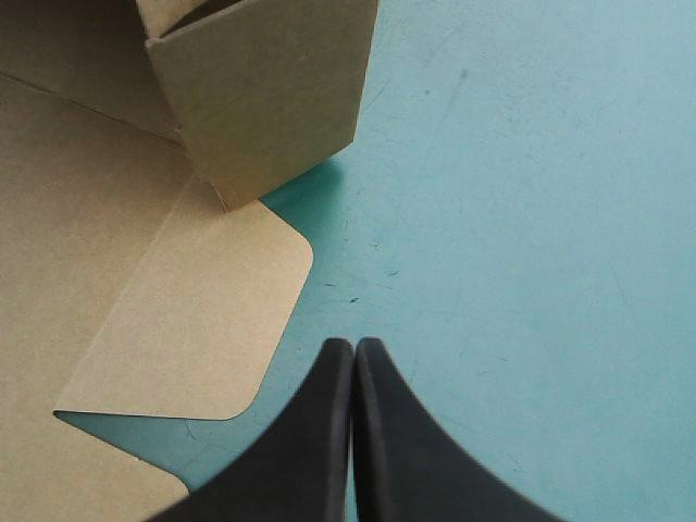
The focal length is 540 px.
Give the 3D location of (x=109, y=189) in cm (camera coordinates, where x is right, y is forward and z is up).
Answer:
(-15.3, 34.9, 3.0)

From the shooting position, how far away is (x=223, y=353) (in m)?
0.320

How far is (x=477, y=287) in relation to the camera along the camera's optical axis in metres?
0.359

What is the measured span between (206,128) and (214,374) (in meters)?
0.150

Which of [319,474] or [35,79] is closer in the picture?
[319,474]

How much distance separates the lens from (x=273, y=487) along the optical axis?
0.066 metres

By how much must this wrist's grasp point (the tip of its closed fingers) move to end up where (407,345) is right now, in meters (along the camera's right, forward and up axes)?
(0.036, 0.214, -0.036)

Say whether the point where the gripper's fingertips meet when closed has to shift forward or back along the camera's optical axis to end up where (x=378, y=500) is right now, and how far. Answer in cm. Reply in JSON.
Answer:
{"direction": "back", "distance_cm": 5.7}

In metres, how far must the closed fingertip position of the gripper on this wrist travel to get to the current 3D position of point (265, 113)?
0.164

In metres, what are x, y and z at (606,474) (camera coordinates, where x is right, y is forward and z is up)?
(0.154, 0.322, -0.142)

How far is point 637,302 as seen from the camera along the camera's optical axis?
370 mm

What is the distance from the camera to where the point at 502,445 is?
1.051 feet

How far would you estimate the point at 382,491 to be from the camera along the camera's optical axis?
0.218ft

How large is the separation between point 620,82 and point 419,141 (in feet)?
0.617

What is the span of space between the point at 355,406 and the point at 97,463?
24.9cm

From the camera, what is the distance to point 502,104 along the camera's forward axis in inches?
16.67

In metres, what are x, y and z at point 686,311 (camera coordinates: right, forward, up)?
(0.233, 0.372, -0.052)

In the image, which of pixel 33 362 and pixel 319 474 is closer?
pixel 319 474

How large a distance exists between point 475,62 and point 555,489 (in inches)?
12.34

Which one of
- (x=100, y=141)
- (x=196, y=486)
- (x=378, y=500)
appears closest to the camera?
(x=378, y=500)

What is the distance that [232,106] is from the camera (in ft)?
0.767

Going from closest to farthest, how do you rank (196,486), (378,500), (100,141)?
(378,500), (196,486), (100,141)

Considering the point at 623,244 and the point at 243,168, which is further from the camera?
the point at 623,244

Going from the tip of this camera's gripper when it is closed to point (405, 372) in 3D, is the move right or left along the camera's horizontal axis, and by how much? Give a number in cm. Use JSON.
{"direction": "right", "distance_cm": 3.4}

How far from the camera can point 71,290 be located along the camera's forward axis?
321 millimetres

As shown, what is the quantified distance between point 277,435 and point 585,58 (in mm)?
465

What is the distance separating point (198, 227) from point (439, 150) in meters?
0.182
